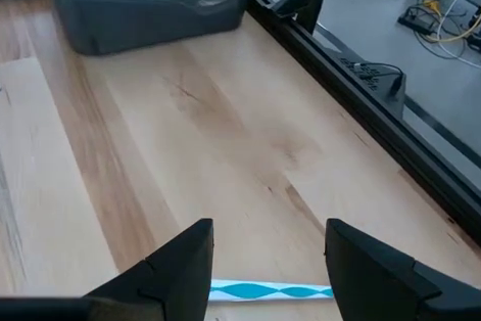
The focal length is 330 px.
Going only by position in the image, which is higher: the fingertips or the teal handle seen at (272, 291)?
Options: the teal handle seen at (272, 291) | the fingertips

the fingertips

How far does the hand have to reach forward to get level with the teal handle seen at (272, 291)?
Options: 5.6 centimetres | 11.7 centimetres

5.6 centimetres

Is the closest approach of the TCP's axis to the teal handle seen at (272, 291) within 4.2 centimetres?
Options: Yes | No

No

